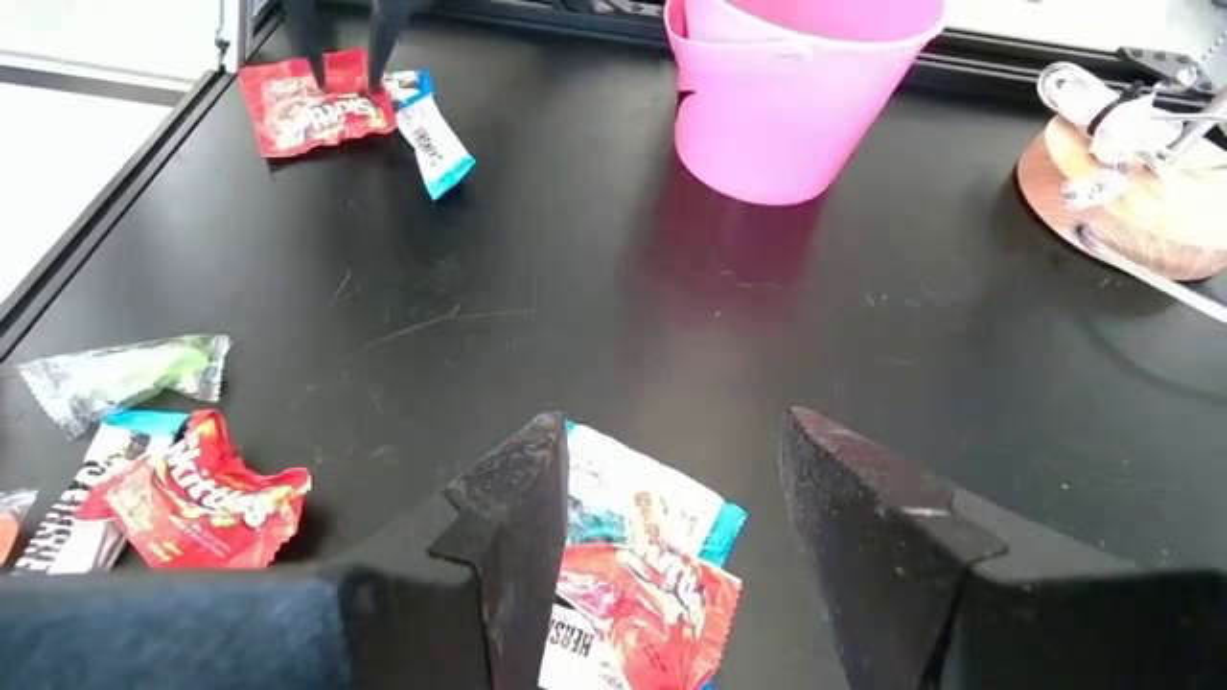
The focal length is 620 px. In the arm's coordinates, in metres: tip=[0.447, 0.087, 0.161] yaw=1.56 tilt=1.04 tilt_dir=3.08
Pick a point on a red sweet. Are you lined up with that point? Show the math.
Red sweet: at (654, 597)
Going straight down, the gripper lands at: (604, 643)
Offset right in the image ≈ 0.016 m
Offset up in the image ≈ 0.012 m
Image right, in the arm's axes = (cos(yaw), sin(yaw)) = (cos(1.56), sin(1.56)) = (0.011, 1.000)
Image up, in the arm's axes = (-sin(yaw), cos(yaw)) = (-1.000, 0.011)
Move = offset right · image right + offset up · image up = 0.016 · (0.011, 1.000) + 0.012 · (-1.000, 0.011) = (-0.012, 0.016) m
Goal = tip + move = (0.447, 0.087) + (-0.012, 0.016) = (0.435, 0.103) m
Distance to move = √((-0.012)² + 0.016²) = 0.02000 m
Lined up (within 0.02 m)? 0.02000 ≥ 0.02, so no
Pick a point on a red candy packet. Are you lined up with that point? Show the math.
Red candy packet: at (303, 117)
Going straight down, the gripper lands at: (604, 643)
Offset right in the image ≈ -0.191 m
Offset up in the image ≈ 0.298 m
Image right, in the arm's axes = (cos(yaw), sin(yaw)) = (cos(1.56), sin(1.56)) = (0.011, 1.000)
Image up, in the arm's axes = (-sin(yaw), cos(yaw)) = (-1.000, 0.011)
Move = offset right · image right + offset up · image up = -0.191 · (0.011, 1.000) + 0.298 · (-1.000, 0.011) = (-0.300, -0.188) m
Goal = tip + move = (0.447, 0.087) + (-0.300, -0.188) = (0.147, -0.101) m
Distance to move = √((-0.300)² + (-0.188)²) = 0.354 m
Lined up (within 0.02 m)? 0.354 ≥ 0.02, so no
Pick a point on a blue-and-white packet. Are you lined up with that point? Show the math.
Blue-and-white packet: at (445, 160)
Going straight down, the gripper lands at: (604, 643)
Offset right in the image ≈ -0.097 m
Offset up in the image ≈ 0.259 m
Image right, in the arm's axes = (cos(yaw), sin(yaw)) = (cos(1.56), sin(1.56)) = (0.011, 1.000)
Image up, in the arm's axes = (-sin(yaw), cos(yaw)) = (-1.000, 0.011)
Move = offset right · image right + offset up · image up = -0.097 · (0.011, 1.000) + 0.259 · (-1.000, 0.011) = (-0.260, -0.094) m
Goal = tip + move = (0.447, 0.087) + (-0.260, -0.094) = (0.187, -0.007) m
Distance to move = √((-0.260)² + (-0.094)²) = 0.276 m
Lined up (within 0.02 m)? 0.276 ≥ 0.02, so no
